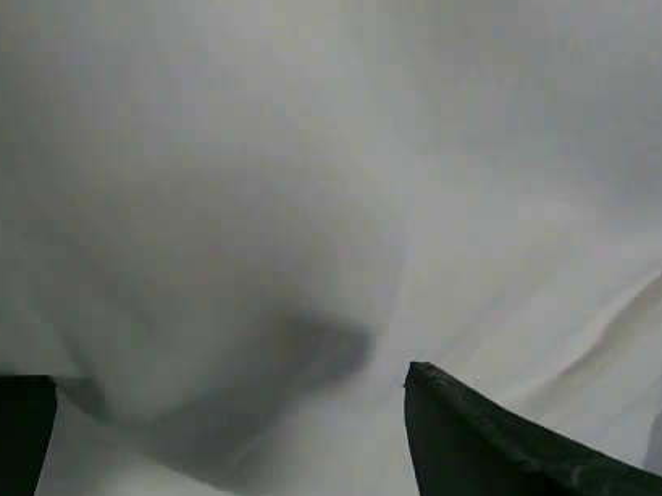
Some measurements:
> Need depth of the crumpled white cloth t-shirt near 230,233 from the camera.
14.4 cm
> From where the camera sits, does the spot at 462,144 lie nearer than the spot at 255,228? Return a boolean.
false
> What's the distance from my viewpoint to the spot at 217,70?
12.4 cm
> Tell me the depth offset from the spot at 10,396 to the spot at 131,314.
2.6 cm
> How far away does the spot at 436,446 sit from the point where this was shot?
12.3 cm
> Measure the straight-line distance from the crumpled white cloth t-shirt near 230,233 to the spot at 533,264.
12.3 cm
